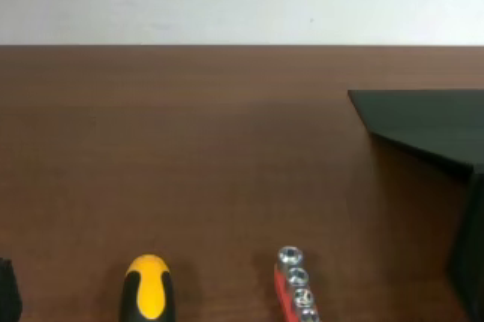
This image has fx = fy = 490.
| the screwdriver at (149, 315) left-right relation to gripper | left |
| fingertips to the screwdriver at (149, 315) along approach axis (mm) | 104 |
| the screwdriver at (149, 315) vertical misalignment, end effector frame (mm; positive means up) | -130 |
